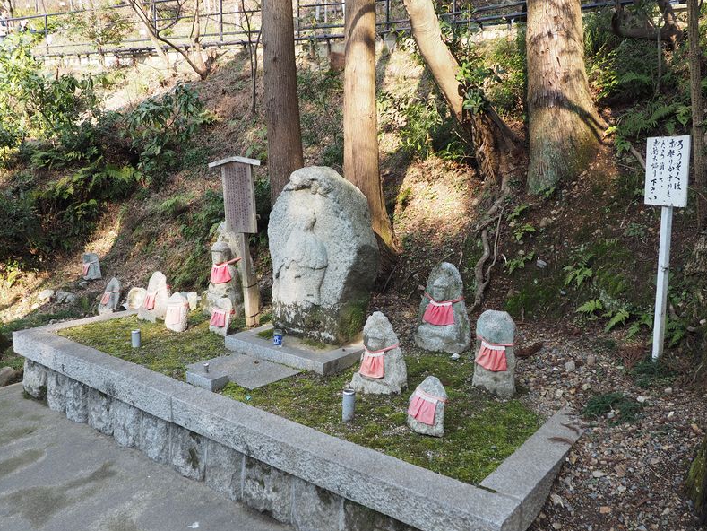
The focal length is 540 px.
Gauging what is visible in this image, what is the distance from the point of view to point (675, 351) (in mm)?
4640

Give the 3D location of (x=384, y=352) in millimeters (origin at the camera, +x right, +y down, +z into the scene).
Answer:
(254, 701, 4349)

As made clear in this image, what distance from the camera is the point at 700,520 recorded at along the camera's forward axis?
10.0 ft

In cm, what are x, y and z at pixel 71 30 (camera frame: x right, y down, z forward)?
(-929, -774, 1769)

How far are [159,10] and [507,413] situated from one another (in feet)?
68.5

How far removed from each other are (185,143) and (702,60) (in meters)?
10.3

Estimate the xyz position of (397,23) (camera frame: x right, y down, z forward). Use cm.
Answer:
(105, -575, 1282)

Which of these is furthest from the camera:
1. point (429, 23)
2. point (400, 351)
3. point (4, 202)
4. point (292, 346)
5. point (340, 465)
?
point (4, 202)

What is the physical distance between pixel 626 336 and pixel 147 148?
1066 cm

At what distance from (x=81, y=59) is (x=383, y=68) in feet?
36.8

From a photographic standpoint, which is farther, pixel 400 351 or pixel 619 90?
pixel 619 90

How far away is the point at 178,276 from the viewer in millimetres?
9544

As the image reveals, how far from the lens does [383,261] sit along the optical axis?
7399mm

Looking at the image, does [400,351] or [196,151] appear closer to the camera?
[400,351]

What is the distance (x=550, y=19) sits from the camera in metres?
6.73

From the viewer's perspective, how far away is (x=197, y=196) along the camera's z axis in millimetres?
11049

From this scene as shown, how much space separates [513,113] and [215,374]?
612cm

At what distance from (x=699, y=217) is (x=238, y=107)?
35.7ft

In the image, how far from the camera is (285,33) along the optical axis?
749 centimetres

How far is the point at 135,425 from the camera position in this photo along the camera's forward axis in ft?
15.7

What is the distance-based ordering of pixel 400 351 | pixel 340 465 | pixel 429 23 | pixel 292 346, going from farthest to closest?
1. pixel 429 23
2. pixel 292 346
3. pixel 400 351
4. pixel 340 465

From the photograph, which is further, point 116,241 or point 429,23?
point 116,241

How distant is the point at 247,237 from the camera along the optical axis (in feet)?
21.0
